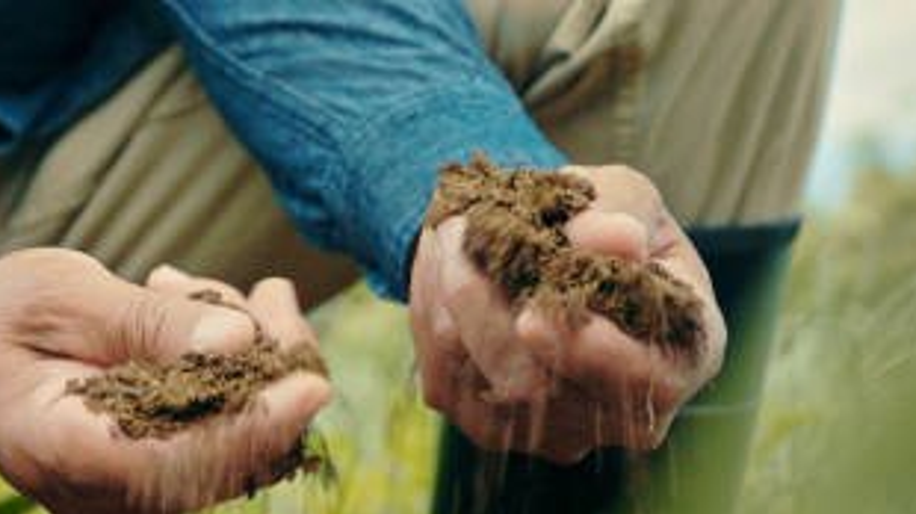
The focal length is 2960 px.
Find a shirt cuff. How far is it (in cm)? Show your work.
Position in the image: (418, 163)
Edge pixels: (347, 243), (509, 90)
Span in pixels = sqrt((509 - 347)^2 + (243 - 90)^2) = 223 px
True span: about 9.3 cm
Depth = focal length * true span / span in pixels = 2960 * 9.3 / 223 = 123.4 cm
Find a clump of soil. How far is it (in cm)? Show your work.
Position in the image: (554, 261)
Edge pixels: (441, 178), (701, 344)
Span in pixels = sqrt((701 - 441)^2 + (344 - 178)^2) = 308 px
True span: about 10.9 cm
Depth = focal length * true span / span in pixels = 2960 * 10.9 / 308 = 104.8 cm
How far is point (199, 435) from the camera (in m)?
1.032
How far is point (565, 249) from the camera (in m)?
1.044
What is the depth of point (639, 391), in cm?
105.5
